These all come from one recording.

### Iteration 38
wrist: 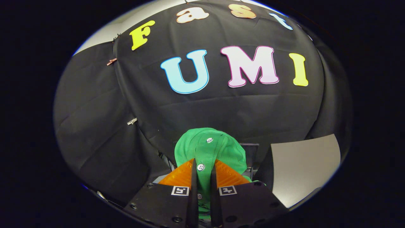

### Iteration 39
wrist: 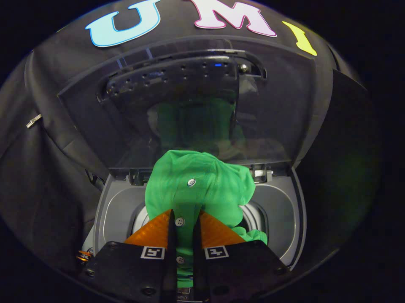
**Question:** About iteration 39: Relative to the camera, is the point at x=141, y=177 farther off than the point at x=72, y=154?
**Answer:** nope

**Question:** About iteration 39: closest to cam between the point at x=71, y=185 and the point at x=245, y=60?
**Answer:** the point at x=245, y=60

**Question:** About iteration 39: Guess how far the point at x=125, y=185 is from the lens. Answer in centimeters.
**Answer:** 26 cm

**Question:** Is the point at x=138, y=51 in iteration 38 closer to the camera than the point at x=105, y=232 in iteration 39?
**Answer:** nope

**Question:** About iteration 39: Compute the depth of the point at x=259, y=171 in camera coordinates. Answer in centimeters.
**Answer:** 20 cm

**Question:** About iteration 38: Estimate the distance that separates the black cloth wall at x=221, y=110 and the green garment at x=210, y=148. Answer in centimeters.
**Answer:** 60 cm

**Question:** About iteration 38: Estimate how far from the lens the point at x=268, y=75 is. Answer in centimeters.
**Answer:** 53 cm

